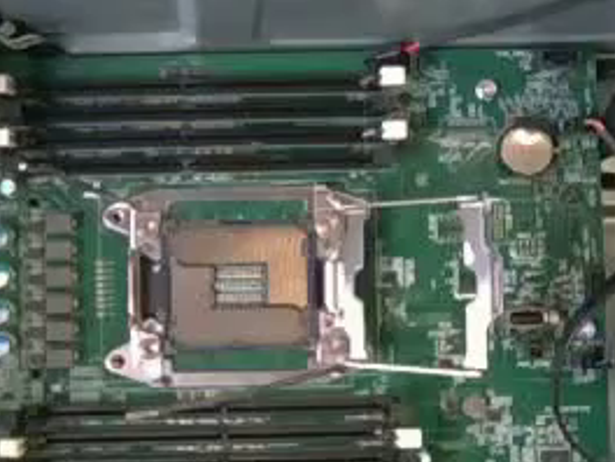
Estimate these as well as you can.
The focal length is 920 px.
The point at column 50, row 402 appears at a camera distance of 34.9 centimetres.
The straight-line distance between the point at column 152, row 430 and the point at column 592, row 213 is 19.1 centimetres.
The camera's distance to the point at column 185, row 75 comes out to 35.8 centimetres.
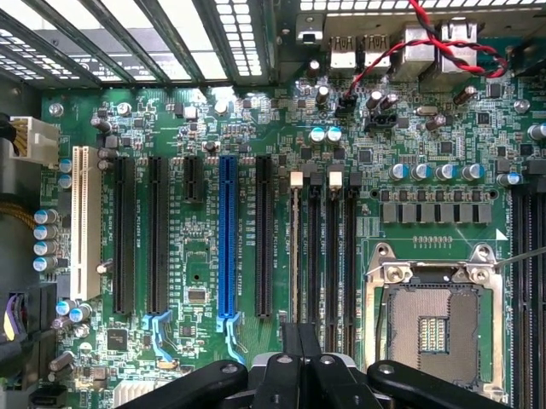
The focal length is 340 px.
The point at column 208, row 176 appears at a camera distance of 19.7 centimetres.
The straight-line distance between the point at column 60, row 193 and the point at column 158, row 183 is 6.1 centimetres.
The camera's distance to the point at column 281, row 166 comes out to 19.5 centimetres.
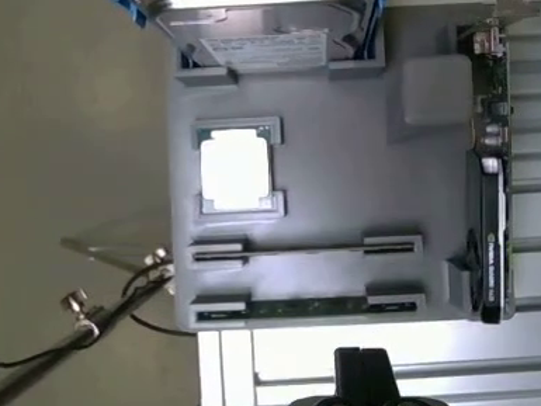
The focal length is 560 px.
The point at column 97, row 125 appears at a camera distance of 124.8 centimetres.
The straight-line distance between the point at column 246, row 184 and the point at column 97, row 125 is 98.0 centimetres.
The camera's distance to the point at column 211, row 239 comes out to 36.7 centimetres.
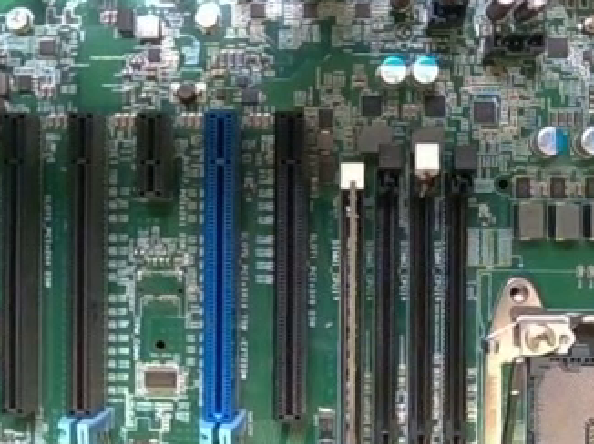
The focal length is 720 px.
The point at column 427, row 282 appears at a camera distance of 21.2 centimetres.
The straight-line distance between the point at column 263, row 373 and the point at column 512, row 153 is 10.0 centimetres.
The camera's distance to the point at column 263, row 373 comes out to 21.8 centimetres.
